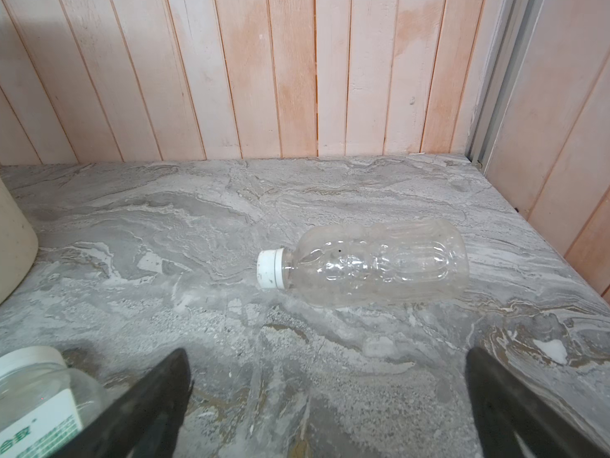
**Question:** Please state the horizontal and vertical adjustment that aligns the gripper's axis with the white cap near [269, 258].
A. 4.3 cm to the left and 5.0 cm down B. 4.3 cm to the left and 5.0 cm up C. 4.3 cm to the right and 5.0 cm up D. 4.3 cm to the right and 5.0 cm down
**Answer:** A. 4.3 cm to the left and 5.0 cm down

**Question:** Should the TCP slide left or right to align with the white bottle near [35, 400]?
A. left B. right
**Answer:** A. left

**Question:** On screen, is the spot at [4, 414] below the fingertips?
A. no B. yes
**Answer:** B. yes

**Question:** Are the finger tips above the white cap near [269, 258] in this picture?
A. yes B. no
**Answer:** B. no

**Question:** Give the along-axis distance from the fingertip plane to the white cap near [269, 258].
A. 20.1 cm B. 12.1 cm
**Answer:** B. 12.1 cm

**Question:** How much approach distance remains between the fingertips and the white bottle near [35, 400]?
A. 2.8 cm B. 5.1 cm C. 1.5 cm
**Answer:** A. 2.8 cm

